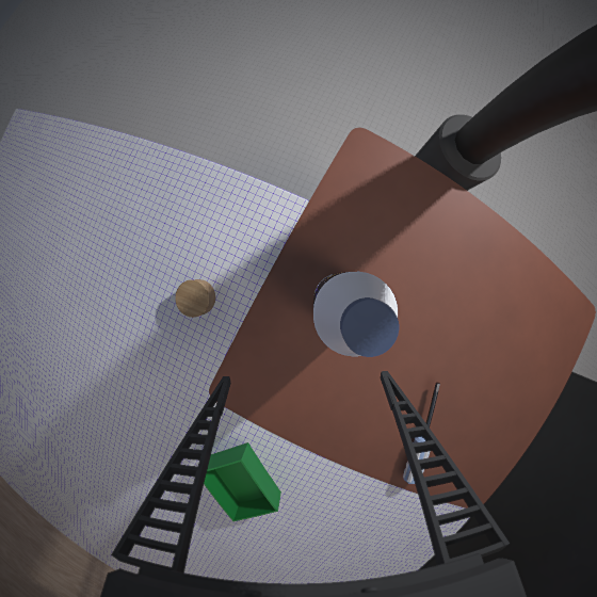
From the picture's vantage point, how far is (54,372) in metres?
0.363

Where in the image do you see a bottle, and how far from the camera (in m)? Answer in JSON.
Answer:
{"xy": [360, 320], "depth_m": 0.150}

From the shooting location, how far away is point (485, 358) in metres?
0.326

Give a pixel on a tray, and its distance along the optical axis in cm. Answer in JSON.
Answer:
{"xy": [240, 485], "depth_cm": 35.4}

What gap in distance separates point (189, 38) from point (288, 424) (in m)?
1.767

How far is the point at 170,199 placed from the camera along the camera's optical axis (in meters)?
0.332

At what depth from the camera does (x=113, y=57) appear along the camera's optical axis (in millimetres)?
1109

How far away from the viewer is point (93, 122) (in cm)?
114.6

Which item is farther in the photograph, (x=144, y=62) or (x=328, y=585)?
(x=144, y=62)

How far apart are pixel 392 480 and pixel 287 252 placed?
330mm

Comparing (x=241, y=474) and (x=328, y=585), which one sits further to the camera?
(x=241, y=474)

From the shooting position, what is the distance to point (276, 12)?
1.054m

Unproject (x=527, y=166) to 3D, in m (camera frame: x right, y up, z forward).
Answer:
(1.094, 0.630, 1.057)

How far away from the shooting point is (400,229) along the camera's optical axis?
1.053ft

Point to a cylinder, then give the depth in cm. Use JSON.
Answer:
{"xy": [195, 297], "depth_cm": 31.5}

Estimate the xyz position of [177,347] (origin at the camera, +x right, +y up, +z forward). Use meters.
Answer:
(-0.148, -0.059, 0.346)

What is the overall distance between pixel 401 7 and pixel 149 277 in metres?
1.826

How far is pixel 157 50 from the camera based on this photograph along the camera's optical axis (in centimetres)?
109.9

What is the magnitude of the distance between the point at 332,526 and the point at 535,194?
153.5 centimetres

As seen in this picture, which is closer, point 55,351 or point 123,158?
point 123,158
